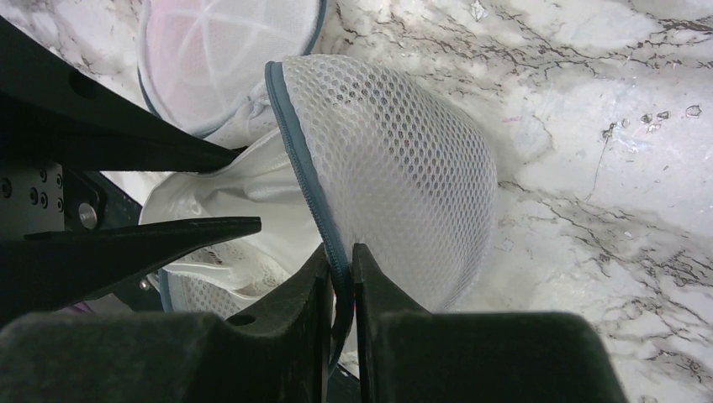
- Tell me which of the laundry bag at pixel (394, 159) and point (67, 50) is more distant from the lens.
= point (67, 50)
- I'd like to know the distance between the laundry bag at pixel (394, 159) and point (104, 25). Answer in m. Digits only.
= 0.348
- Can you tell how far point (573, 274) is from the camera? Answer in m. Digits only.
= 0.216
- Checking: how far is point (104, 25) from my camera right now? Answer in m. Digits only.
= 0.335
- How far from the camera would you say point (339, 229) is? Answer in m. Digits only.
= 0.123
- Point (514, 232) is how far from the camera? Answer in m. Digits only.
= 0.226
